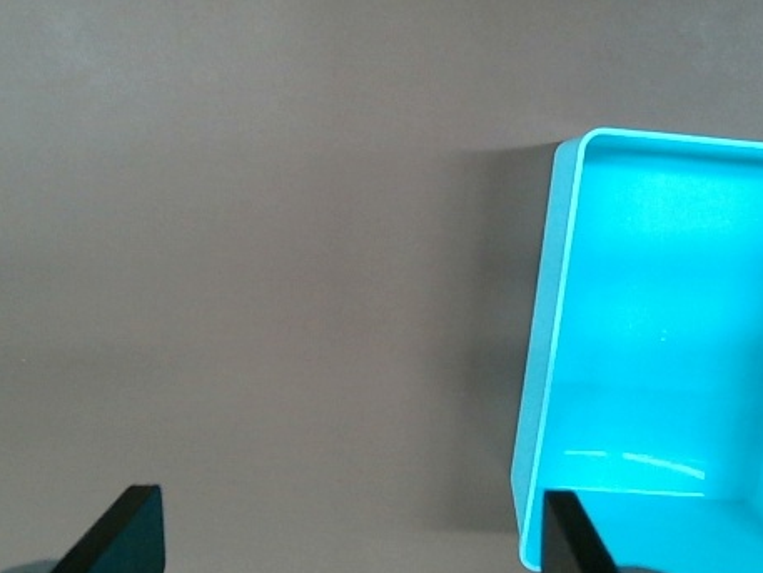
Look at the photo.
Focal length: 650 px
**How far is it, along the gripper's heading, from the fingertips to the bin at (538, 368) in cm? A rough figure will do. Number only.**
31

**I need to center on the bin at (538, 368). Shift left or right?**
right

